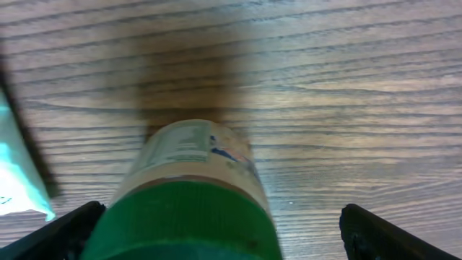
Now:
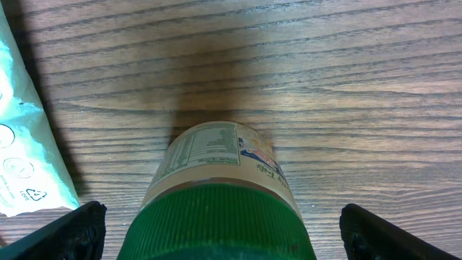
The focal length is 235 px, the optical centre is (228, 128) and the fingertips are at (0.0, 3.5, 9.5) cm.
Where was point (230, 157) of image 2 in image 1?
[199, 155]
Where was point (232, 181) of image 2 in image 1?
[197, 178]
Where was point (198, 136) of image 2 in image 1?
[170, 135]
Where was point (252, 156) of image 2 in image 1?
[222, 153]
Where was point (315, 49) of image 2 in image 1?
[288, 47]
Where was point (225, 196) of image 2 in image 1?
[187, 193]
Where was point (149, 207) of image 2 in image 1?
[114, 206]
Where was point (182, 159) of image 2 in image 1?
[153, 158]
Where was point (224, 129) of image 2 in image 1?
[197, 127]
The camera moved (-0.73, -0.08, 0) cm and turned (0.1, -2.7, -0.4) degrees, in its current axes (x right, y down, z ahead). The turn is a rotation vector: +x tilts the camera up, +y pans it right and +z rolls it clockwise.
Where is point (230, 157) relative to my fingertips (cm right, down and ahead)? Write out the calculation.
Same point in image 1: (199, 155)
Lens distortion: small
With the camera's turn undone = (199, 155) rotated by (-0.1, 2.7, 0.4) degrees = (210, 155)
Disparity in x = 210 - 230 = -20 px
Pixels from centre = 210 - 228 = -18 px
Depth = (focal length * move right - pixels from centre * move ahead) / disparity = (235 * (-0.73) - (-18) * 0) / (-20) = (-171.55 - 0) / (-20) = -171.55 / (-20) = 8.6 cm
Right of the camera = (x - centre x) * depth / focal length = (230 - 228) * 8.6 / 235 = 0.1 cm
Down from the camera = (y - centre y) * depth / focal length = (157 - 128) * 8.6 / 235 = 1.1 cm
From the fingertips = (right, down, depth) - fingertips = (0.1, 1.1, 8.6) - (0.0, 3.5, 9.5) = (0.1, -2.4, -0.9) cm
If I closed now, would that point be between the fingertips? no
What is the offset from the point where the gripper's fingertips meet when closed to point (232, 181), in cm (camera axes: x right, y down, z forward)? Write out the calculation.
Same point in image 1: (197, 178)
Lens distortion: small
With the camera's turn undone = (197, 178) rotated by (-0.1, 2.7, 0.4) degrees = (208, 178)
Disparity in x = 208 - 232 = -24 px
Pixels from centre = 208 - 228 = -20 px
Depth = (focal length * move right - pixels from centre * move ahead) / disparity = (235 * (-0.73) - (-20) * 0) / (-24) = (-171.55 - 0) / (-24) = -171.55 / (-24) = 7.1 cm
Right of the camera = (x - centre x) * depth / focal length = (232 - 228) * 7.1 / 235 = 0.1 cm
Down from the camera = (y - centre y) * depth / focal length = (181 - 128) * 7.1 / 235 = 1.6 cm
From the fingertips = (right, down, depth) - fingertips = (0.1, 1.6, 7.1) - (0.0, 3.5, 9.5) = (0.1, -1.9, -2.4) cm
If I closed now, would that point be between the fingertips? no
